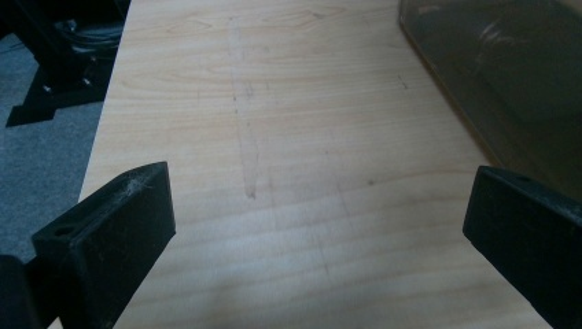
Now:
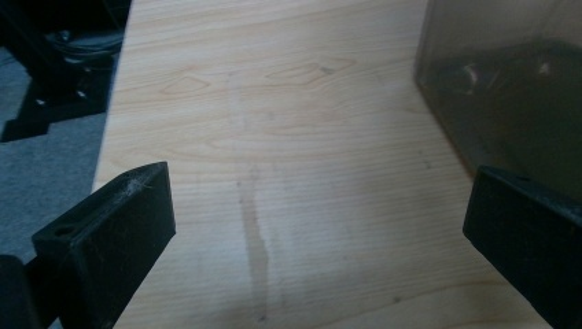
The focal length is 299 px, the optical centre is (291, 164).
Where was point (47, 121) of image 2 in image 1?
[53, 107]
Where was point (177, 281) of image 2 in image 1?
[177, 171]
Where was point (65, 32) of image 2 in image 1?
[72, 22]
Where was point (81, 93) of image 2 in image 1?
[87, 81]
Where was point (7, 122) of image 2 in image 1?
[14, 108]
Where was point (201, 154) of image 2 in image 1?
[201, 78]
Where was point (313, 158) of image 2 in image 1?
[303, 80]
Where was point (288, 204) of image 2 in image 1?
[279, 114]
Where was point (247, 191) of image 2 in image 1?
[242, 105]
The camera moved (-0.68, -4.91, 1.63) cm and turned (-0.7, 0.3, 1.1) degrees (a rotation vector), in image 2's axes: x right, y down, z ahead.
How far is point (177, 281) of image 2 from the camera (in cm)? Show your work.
In image 1: (177, 171)
Lens distortion: small
Without the rotation = (177, 171) rotated by (0.7, -0.3, -1.1) degrees = (175, 170)
Disparity in y = 170 - 281 = -111 px
Pixels from centre = 170 - 164 = 6 px
Depth = (focal length * move down - pixels from centre * move ahead) / disparity = (299 * (-4.91) - 6 * 1.63) / (-111) = (-1468.09 - 9.78) / (-111) = -1477.87 / (-111) = 13.3 cm
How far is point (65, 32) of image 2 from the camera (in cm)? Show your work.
In image 1: (72, 22)
Lens distortion: small
Without the rotation = (72, 22) rotated by (0.7, -0.3, -1.1) degrees = (66, 21)
Disparity in y = 21 - 32 = -11 px
Pixels from centre = 21 - 164 = -143 px
Depth = (focal length * move down - pixels from centre * move ahead) / disparity = (299 * (-4.91) - (-143) * 1.63) / (-11) = (-1468.09 - (-233.09)) / (-11) = -1235 / (-11) = 112.3 cm
